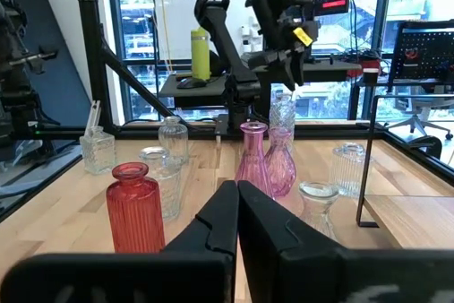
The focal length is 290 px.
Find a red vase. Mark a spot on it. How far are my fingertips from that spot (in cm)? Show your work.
Where the fingertips would meet: pixel (240, 192), depth ≈ 10.9 cm
Red vase: pixel (132, 194), depth ≈ 27.3 cm
Ahead = object depth - fingertip depth = 27.3 - 10.9 = 16.4 cm
Right of the fingertips ≈ -8.6 cm
Down from the fingertips ≈ 3.1 cm
Straight-line distance = √(ahead² + right² + down²) = √(16.4² + (-8.6)² + 3.1²) = 18.8 cm
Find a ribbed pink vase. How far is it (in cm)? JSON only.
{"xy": [252, 172], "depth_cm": 38.4}
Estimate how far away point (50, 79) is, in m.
2.980
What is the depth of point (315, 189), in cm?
28.0
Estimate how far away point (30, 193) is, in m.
0.509
